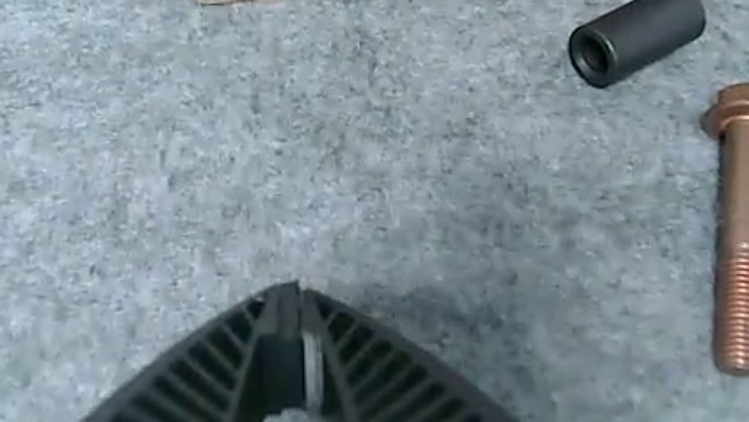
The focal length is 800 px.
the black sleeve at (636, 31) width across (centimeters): 1.6
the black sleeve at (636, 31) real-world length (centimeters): 3.6
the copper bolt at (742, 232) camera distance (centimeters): 18.3
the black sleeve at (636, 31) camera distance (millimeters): 201
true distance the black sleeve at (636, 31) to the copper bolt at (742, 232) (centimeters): 5.4
